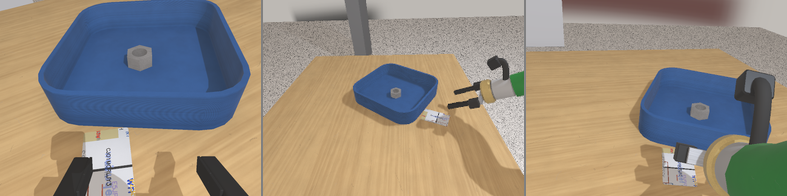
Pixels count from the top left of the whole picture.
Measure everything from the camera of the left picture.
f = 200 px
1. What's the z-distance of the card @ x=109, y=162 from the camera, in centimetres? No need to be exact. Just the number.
21
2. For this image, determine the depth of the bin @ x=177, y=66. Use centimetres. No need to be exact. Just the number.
31
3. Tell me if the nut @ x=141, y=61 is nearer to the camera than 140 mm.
no
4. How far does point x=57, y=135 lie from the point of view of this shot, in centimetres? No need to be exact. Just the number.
24
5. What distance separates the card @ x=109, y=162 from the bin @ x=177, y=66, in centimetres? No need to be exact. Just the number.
18
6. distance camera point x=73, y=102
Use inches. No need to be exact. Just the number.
9
